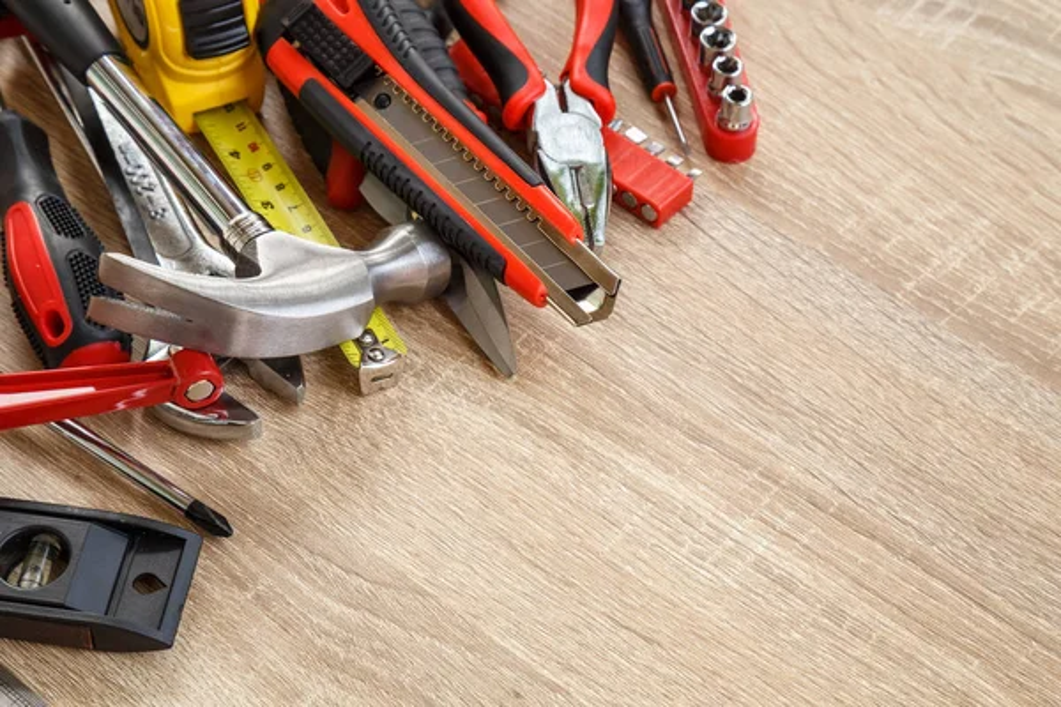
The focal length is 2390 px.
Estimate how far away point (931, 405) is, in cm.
77.6
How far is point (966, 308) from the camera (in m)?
0.799
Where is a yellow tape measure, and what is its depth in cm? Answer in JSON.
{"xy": [283, 202], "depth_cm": 80.8}
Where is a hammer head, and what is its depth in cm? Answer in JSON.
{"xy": [273, 296], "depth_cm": 72.9}
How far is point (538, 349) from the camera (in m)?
0.787
